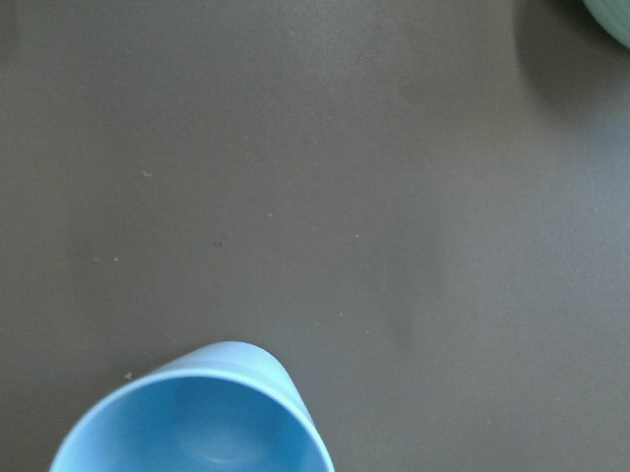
Operator: Give me the range from the camera to pixel (233, 385).
Robot: 20.1 cm
Operator: i need the depth for pixel (415, 424)
Robot: 20.8 cm
Operator: I want to know how far pixel (233, 385) is from pixel (415, 424).
Robot: 8.5 cm
Operator: Now find how far pixel (496, 392) is from pixel (39, 257).
Robot: 21.5 cm
Operator: How far back from the lens is pixel (535, 292)?
Robot: 21.3 cm
Operator: Now find how far pixel (535, 292) is from pixel (251, 73).
Robot: 16.7 cm
